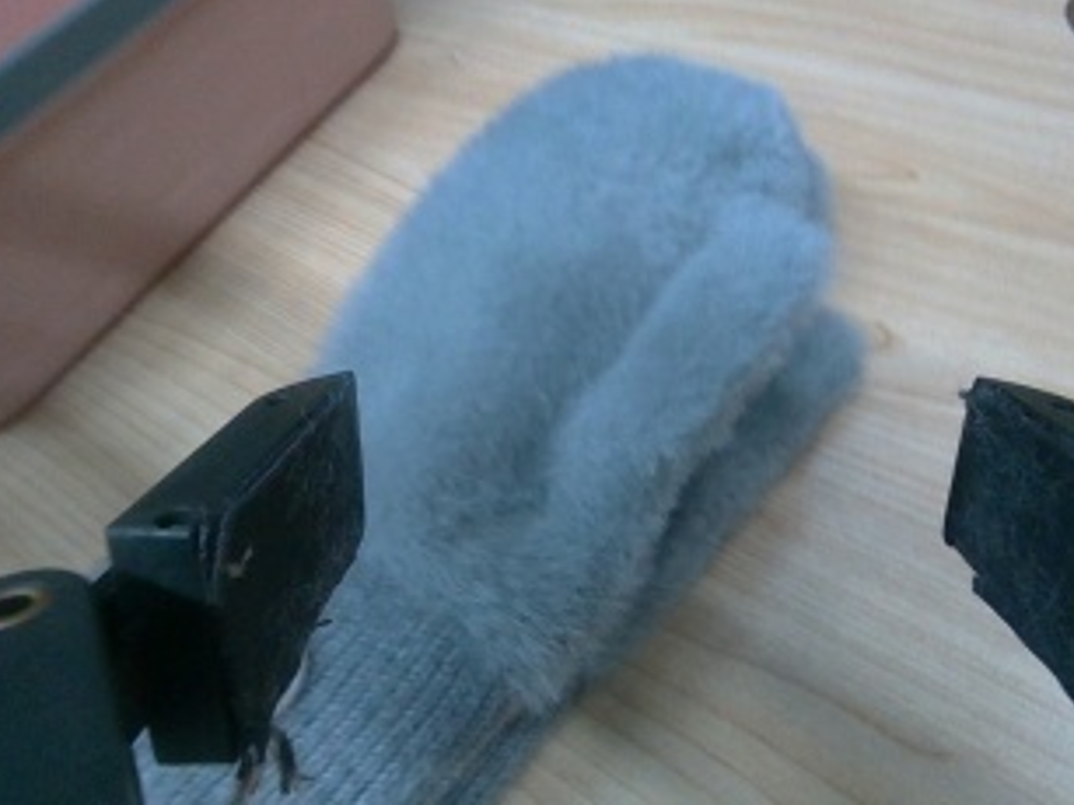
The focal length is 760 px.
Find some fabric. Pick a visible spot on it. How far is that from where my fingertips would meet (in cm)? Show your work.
Where the fingertips would meet: at (639, 428), depth ≈ 11.2 cm
Fabric: at (589, 341), depth ≈ 16.1 cm
Forward = object depth - fingertip depth = 16.1 - 11.2 = 4.9 cm
Right of the fingertips ≈ -0.7 cm
Down from the fingertips ≈ -1.6 cm
Total distance = sqrt(forward^2 + right^2 + down^2) = sqrt(4.9^2 + (-0.7)^2 + (-1.6)^2) = 5.2 cm
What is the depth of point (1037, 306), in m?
0.209
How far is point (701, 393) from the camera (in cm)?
14.7
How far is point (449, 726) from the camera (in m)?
0.129
